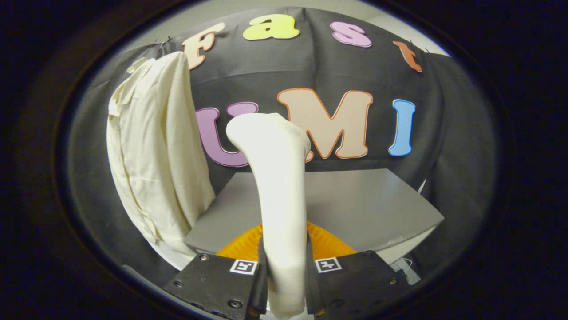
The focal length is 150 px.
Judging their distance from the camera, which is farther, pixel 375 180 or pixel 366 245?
pixel 375 180

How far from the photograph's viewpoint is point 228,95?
1.467ft

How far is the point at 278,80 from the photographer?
427 millimetres

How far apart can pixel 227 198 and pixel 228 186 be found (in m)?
0.068

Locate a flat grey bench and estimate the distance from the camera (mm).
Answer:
(364, 204), 287 mm

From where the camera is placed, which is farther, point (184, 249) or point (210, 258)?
point (184, 249)

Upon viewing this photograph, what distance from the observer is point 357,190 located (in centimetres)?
34.6

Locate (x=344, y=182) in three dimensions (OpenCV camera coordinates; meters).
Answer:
(0.162, 0.055, 0.396)

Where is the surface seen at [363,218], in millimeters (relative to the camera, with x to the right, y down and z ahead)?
(149, 118, 244)

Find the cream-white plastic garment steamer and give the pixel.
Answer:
[280,186]

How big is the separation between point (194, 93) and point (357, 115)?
662 millimetres

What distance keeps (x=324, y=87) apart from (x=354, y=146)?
285 mm

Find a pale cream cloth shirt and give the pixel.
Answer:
(155, 155)

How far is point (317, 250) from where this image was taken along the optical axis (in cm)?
8.3

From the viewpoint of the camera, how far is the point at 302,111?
0.477m

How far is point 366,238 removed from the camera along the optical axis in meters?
0.189

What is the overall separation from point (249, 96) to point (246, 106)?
1.85 inches

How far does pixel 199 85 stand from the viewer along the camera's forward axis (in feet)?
1.368

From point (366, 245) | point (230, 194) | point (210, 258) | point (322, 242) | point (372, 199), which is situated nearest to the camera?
point (210, 258)

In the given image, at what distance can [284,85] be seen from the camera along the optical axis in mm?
435
